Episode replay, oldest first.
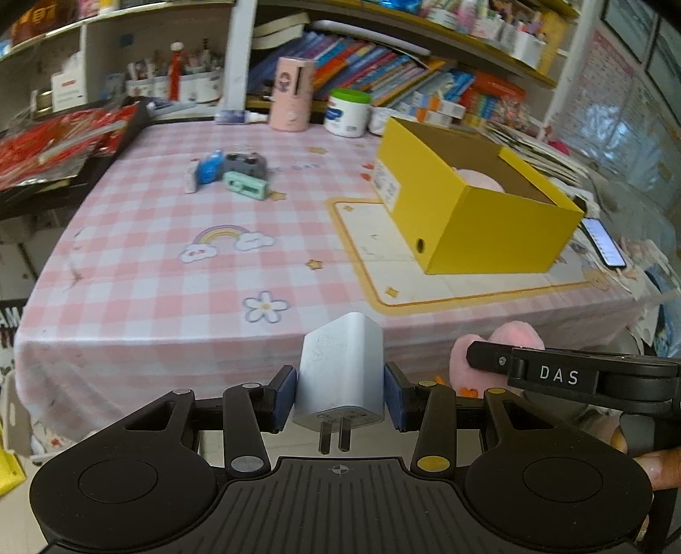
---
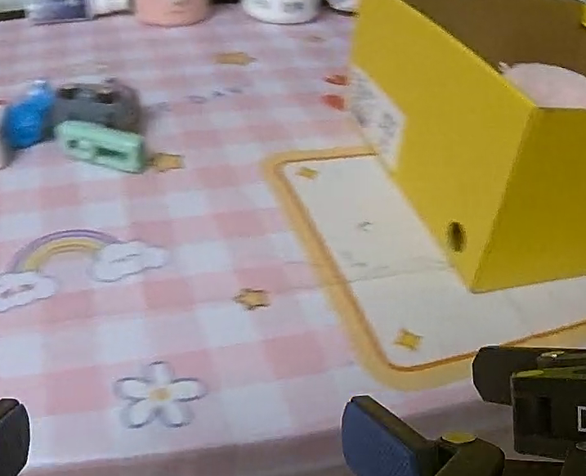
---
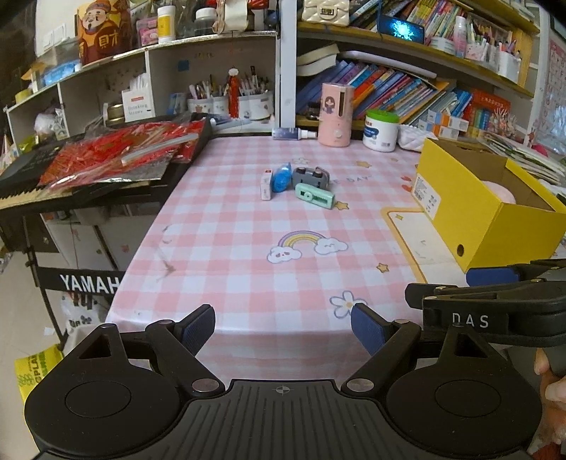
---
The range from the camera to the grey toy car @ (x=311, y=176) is 43.4 cm.
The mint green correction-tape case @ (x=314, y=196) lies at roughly 42.4 cm from the camera.
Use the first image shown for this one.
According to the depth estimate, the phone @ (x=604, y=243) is 56.3 cm from the camera.
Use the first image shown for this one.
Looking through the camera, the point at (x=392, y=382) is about 12.2 cm away.
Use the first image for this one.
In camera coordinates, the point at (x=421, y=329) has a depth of 31.6 cm.
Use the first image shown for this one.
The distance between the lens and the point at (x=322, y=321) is 28.9 cm.
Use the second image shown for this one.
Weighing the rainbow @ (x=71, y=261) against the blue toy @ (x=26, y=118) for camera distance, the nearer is the rainbow.
